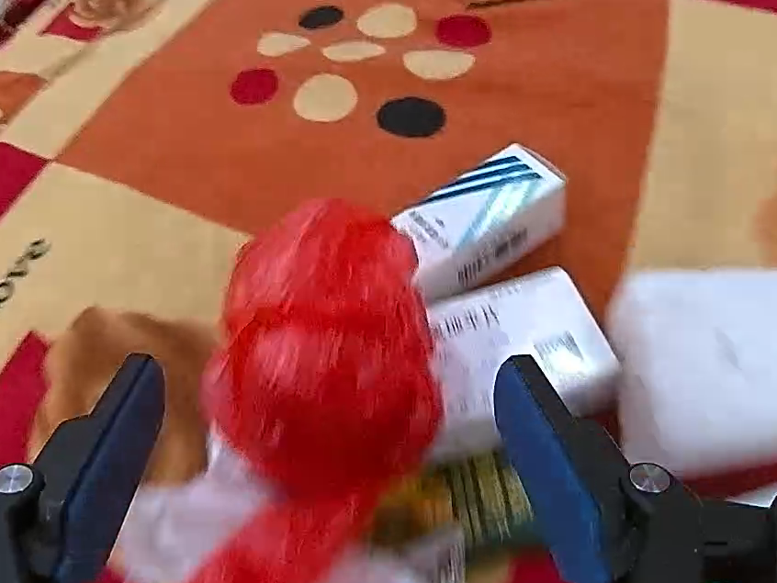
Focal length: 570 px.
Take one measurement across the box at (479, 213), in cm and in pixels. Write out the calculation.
Real size ≈ 3.6 cm
Endpoints: (457, 178), (510, 263)
Apparent size = √((510 − 457)² + (263 − 178)²) = 100 px
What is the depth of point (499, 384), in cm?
11.3
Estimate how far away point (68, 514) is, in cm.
6.8
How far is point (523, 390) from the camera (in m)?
0.099
